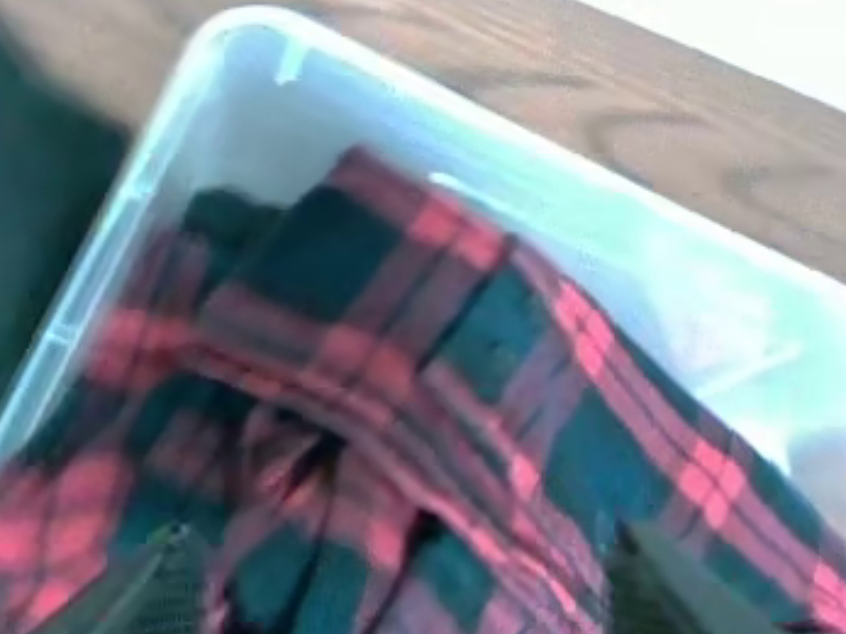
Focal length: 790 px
Horizontal alignment with the plaid cloth at pixel (452, 403) requires moving which way, left or right?
Answer:
Right.
Looking down the gripper's axis, how far ahead of the tips is the container at pixel (259, 40)?
Answer:
21.4 cm.
How far forward is the plaid cloth at pixel (452, 403), measured from the fingertips along where the gripper points?
Answer:
12.8 cm.
gripper axis vs the container at pixel (259, 40): inside 2.5 cm? Write 1 for yes and 0 for no.
Answer:
0
